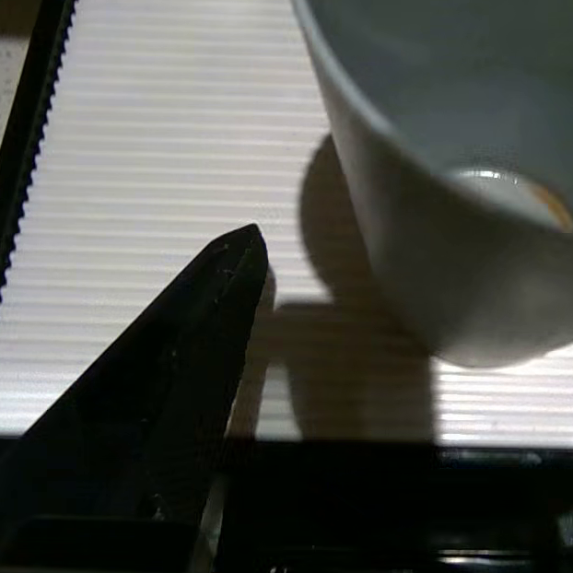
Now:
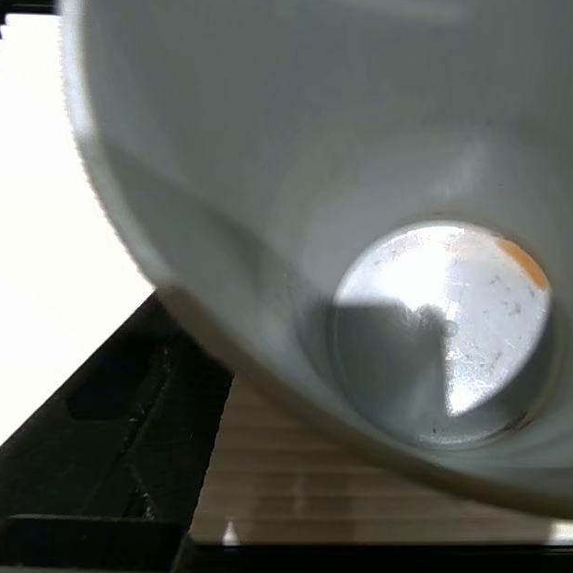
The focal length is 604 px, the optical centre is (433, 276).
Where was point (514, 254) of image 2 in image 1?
[544, 198]
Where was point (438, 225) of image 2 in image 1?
[477, 170]
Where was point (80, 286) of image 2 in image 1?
[158, 222]
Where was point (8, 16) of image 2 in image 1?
out of view
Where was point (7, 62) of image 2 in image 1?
[85, 23]
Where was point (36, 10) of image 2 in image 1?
out of view
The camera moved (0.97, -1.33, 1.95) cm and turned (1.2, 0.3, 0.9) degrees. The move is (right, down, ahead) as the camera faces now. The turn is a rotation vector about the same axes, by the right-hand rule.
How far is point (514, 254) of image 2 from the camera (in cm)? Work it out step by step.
In image 1: (544, 198)
Lens distortion: small
Without the rotation = (544, 198) rotated by (-1.2, -0.3, -0.9) degrees = (539, 209)
Parallax in y = 209 - 254 = -45 px
Pixels from centre = 209 - 276 = -67 px
Depth = (focal length * move down - pixels from centre * move ahead) / parallax = (604 * (-1.33) - (-67) * 1.95) / (-45) = (-803.32 - (-130.65)) / (-45) = -672.67 / (-45) = 14.9 cm
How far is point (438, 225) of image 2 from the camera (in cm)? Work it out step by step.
In image 1: (477, 170)
Lens distortion: small
Without the rotation = (477, 170) rotated by (-1.2, -0.3, -0.9) degrees = (472, 182)
Parallax in y = 182 - 225 = -43 px
Pixels from centre = 182 - 276 = -94 px
Depth = (focal length * move down - pixels from centre * move ahead) / parallax = (604 * (-1.33) - (-94) * 1.95) / (-43) = (-803.32 - (-183.3)) / (-43) = -620.02 / (-43) = 14.4 cm
